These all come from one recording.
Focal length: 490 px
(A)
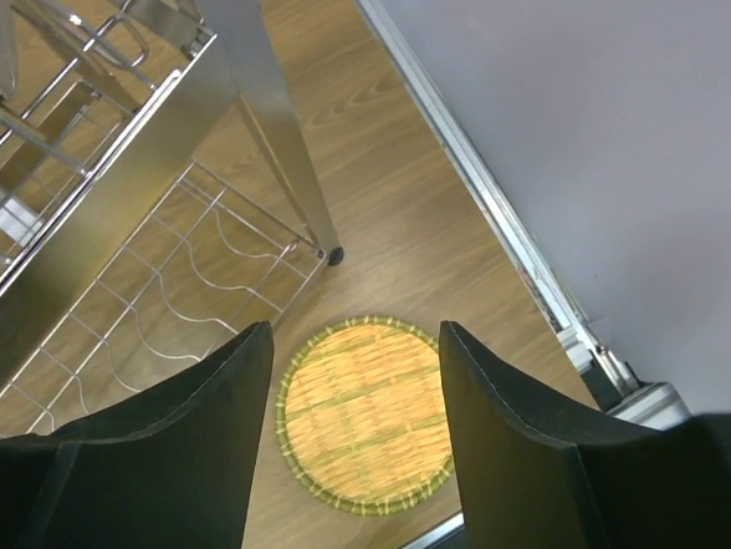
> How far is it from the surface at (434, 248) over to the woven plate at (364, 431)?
about 0.191 m
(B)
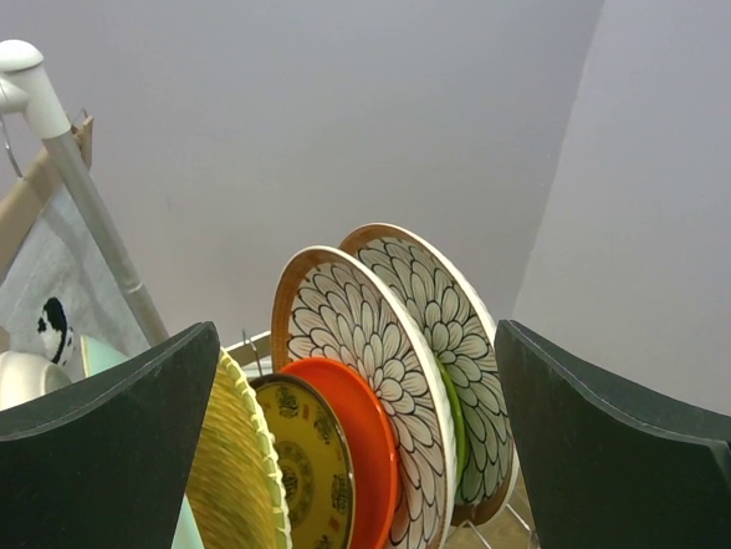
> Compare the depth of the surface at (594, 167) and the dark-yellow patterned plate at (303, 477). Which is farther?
the surface at (594, 167)
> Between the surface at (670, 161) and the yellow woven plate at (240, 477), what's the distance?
about 0.488 m
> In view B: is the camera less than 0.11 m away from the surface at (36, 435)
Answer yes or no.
yes
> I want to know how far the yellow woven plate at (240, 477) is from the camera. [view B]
about 0.296 m
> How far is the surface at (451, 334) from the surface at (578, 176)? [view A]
about 0.346 m
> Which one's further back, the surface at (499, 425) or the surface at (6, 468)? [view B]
the surface at (499, 425)
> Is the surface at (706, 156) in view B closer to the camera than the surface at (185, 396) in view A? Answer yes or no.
no
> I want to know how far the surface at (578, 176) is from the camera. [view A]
about 0.418 m
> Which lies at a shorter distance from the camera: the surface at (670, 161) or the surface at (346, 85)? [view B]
the surface at (670, 161)
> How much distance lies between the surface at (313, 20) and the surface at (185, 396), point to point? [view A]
about 0.540 m
